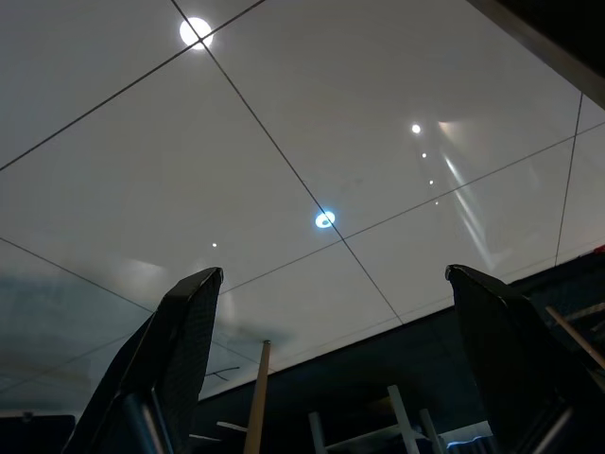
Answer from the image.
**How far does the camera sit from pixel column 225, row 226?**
36.6 inches.

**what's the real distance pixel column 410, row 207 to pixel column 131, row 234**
27.0 inches.

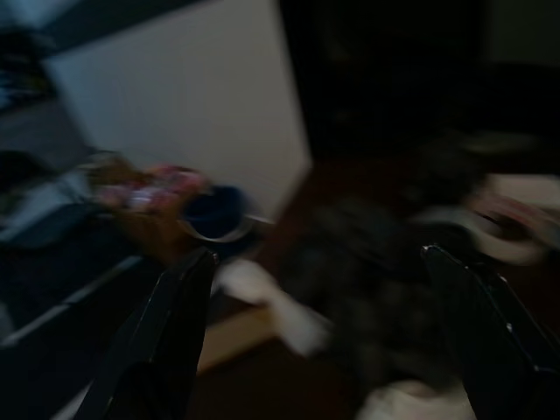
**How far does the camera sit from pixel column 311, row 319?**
13.5 inches.

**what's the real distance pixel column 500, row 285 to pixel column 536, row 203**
16.4 inches.

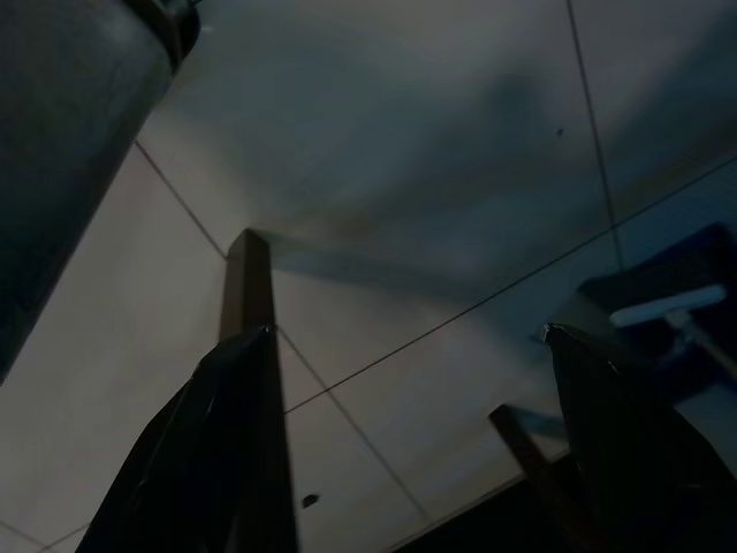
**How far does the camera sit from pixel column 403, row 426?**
34.5 inches.

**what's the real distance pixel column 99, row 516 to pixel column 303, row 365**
28.0 inches.

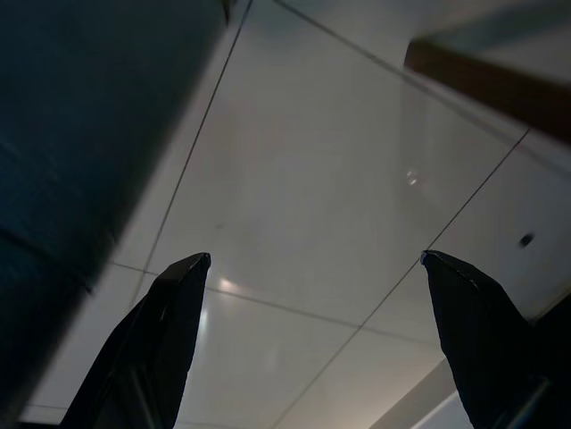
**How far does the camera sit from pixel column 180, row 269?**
3.8 inches.

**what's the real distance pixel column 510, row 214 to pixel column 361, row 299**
16.2 inches.

